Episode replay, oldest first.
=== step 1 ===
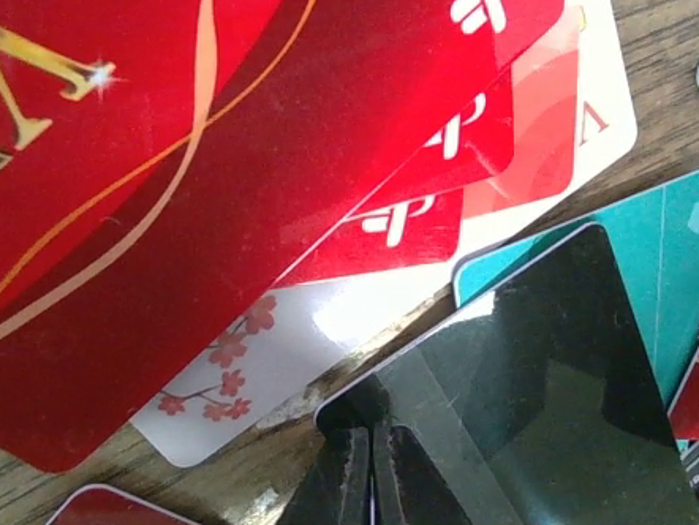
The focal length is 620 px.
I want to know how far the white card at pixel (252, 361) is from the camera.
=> Depth: 8.3 cm.
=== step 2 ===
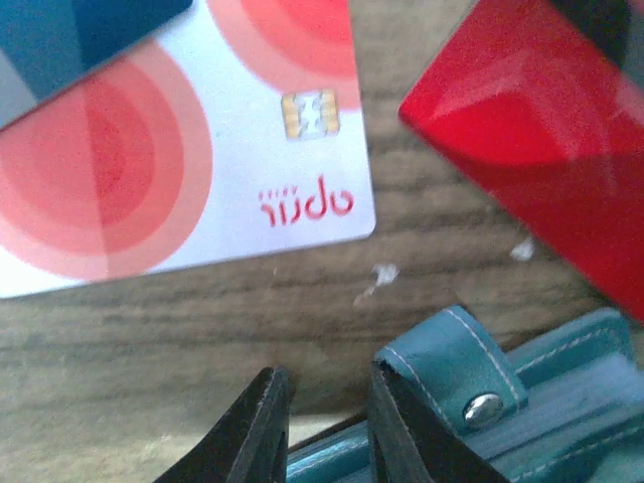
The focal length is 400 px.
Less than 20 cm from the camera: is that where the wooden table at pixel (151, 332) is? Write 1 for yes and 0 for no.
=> 1
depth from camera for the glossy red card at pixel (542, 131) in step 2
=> It's roughly 8.5 cm from the lens.
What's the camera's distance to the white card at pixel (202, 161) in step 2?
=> Estimated at 8.2 cm.
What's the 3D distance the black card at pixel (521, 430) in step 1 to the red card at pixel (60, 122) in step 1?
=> Approximately 8.4 cm.
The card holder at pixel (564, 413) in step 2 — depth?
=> Somewhere near 8.9 cm.
